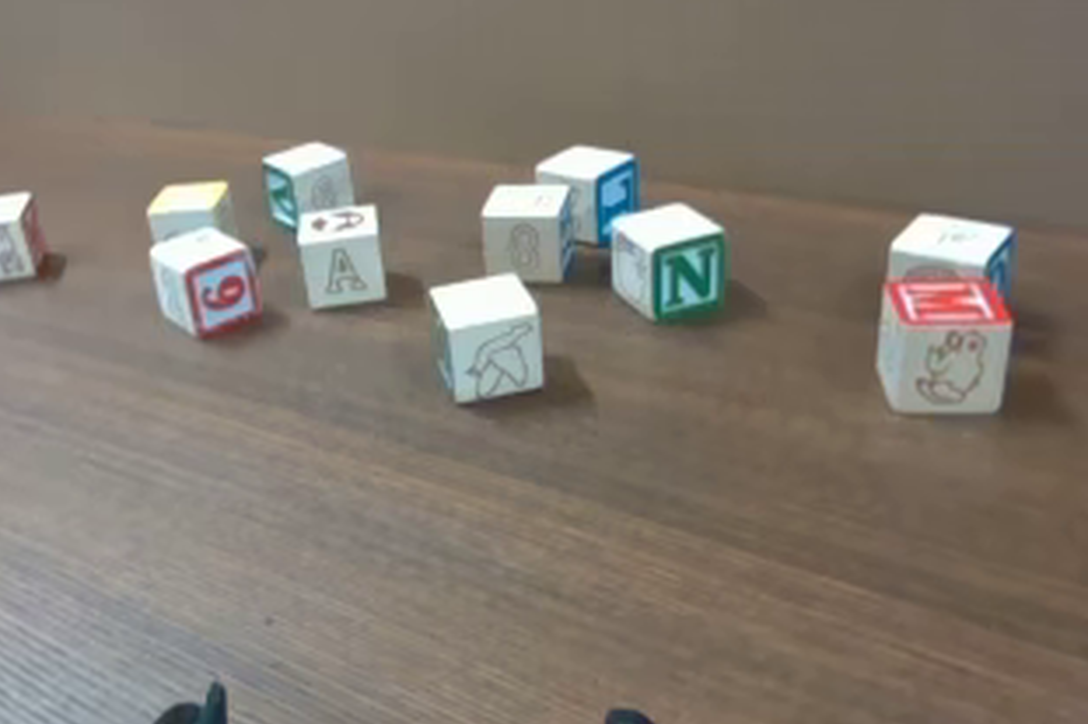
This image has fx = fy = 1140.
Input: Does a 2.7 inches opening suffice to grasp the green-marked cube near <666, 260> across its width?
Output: Yep.
